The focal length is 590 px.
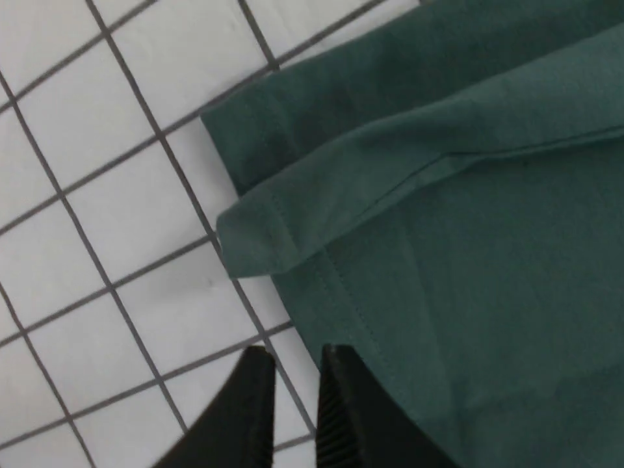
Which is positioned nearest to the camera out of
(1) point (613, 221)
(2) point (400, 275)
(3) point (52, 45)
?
(1) point (613, 221)

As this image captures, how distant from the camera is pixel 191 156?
197mm

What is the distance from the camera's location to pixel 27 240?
222 millimetres

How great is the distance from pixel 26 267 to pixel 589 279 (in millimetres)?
196

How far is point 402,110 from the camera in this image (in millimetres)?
173

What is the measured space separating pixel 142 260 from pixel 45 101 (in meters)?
0.068

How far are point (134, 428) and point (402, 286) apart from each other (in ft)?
0.391

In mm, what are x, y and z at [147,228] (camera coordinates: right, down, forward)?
(-58, -2, 206)

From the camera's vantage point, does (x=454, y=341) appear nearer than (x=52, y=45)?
Yes

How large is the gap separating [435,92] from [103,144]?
0.378 ft

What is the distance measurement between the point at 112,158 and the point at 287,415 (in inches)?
4.30

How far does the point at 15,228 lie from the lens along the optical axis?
0.730ft

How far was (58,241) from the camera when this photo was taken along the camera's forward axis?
0.715 ft

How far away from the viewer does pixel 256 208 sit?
183 millimetres

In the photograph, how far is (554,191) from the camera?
0.543 feet

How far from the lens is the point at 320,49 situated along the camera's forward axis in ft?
0.588

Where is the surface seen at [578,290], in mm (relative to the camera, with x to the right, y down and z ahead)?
(74, 16, 169)

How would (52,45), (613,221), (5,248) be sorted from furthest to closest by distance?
(5,248)
(52,45)
(613,221)

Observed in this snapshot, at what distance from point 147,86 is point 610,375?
0.552ft

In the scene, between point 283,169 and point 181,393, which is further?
point 181,393

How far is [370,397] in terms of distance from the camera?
93 mm

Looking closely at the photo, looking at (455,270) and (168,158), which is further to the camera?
(168,158)

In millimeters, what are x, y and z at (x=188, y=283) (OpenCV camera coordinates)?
(-44, 18, 205)
